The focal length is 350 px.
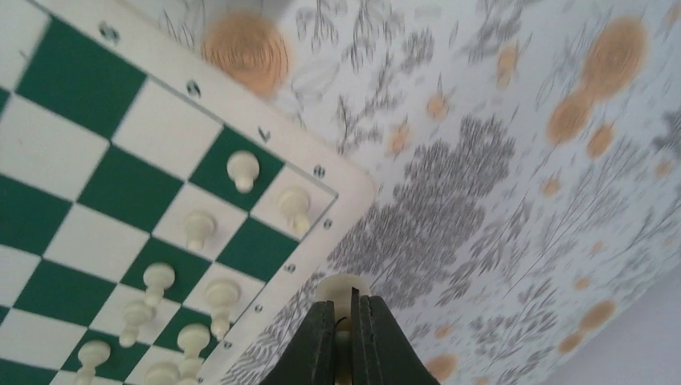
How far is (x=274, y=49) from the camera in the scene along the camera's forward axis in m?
0.159

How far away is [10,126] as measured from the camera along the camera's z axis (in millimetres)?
144

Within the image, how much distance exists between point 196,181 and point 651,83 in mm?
294

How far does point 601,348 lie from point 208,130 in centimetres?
44.6

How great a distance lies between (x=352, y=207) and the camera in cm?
20.9

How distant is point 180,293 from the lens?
0.204 metres

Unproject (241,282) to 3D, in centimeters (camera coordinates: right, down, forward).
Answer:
(-6.2, 5.4, 21.3)

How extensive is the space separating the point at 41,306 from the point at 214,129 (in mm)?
138

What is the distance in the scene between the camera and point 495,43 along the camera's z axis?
7.32 inches

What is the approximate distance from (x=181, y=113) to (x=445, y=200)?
6.41 inches

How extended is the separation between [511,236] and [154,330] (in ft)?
0.838

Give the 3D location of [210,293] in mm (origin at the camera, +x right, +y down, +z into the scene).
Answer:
(-78, 59, 204)

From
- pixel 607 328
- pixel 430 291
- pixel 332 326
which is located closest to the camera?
pixel 332 326

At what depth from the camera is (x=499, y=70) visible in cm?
19.4

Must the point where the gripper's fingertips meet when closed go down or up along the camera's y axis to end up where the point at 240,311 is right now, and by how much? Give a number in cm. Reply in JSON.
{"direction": "down", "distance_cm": 4.1}

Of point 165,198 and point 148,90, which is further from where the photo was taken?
point 165,198

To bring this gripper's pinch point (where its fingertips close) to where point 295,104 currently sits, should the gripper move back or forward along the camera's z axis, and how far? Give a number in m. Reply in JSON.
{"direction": "forward", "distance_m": 0.078}

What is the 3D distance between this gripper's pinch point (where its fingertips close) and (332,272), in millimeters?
136

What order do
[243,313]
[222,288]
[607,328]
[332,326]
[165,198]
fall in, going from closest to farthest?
[332,326]
[165,198]
[222,288]
[243,313]
[607,328]

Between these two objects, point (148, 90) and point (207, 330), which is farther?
point (207, 330)

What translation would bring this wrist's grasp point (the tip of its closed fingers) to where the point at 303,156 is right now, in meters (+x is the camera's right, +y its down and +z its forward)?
(-0.022, -0.055, 0.091)

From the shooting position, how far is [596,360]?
1.201 ft

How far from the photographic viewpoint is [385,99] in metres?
0.184

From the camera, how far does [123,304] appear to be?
0.649ft

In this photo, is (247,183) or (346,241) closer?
(247,183)

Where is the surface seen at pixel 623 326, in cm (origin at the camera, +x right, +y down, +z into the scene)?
(30.0, 14.0, 36.3)

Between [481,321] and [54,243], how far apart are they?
0.308 metres
